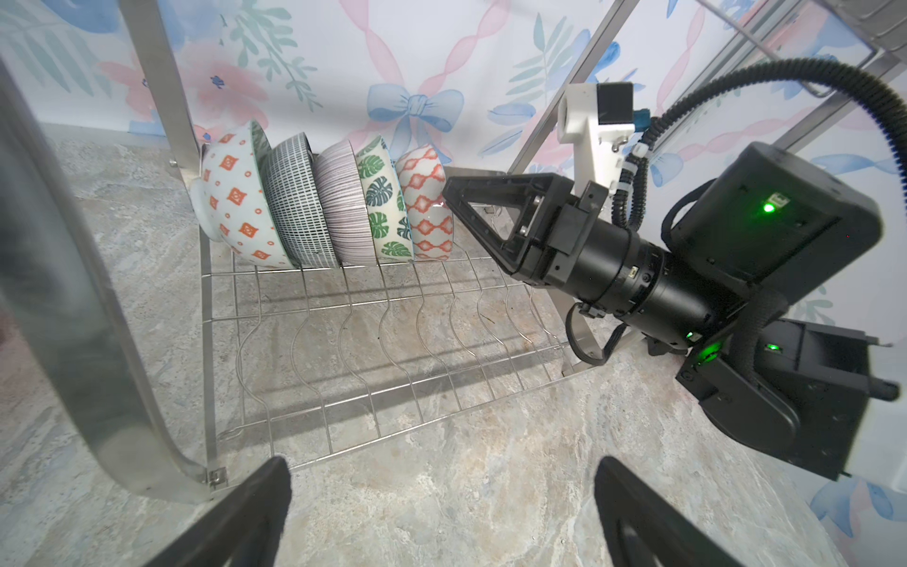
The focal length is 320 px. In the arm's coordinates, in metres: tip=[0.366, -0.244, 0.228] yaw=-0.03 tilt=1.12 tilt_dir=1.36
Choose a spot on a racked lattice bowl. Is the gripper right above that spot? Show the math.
Racked lattice bowl: pixel (426, 210)
Where the gripper would land: (350, 512)
Offset right in the picture: about 0.020 m
Offset up in the picture: about 0.216 m
Picture right, in the arm's axes = (cos(yaw), sin(yaw)) = (cos(-0.03), sin(-0.03)) = (1.000, -0.030)
Picture up, in the arm's axes = (-sin(yaw), cos(yaw)) = (0.030, 1.000)
Move = offset right * picture right + offset up * picture up = 0.020 * (1.000, -0.030) + 0.216 * (0.030, 1.000) = (0.026, 0.215) m
New position = tip + move = (0.366, -0.244) + (0.026, 0.215) = (0.392, -0.029) m
Length of the move = sqrt(0.026^2 + 0.215^2) = 0.217 m
Lined up (within 0.02 m)? 0.217 >= 0.02, so no
